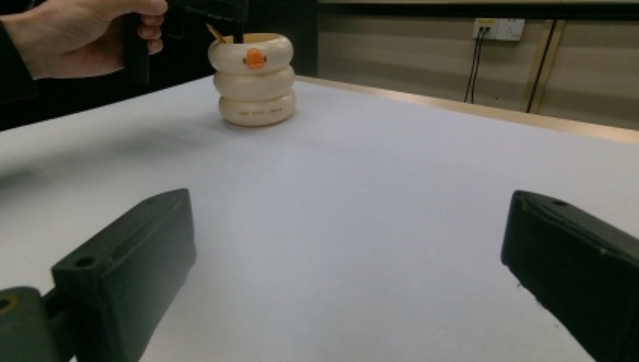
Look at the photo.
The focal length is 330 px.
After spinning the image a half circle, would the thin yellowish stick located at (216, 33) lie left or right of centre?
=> right
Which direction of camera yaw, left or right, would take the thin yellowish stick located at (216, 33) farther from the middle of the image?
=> right
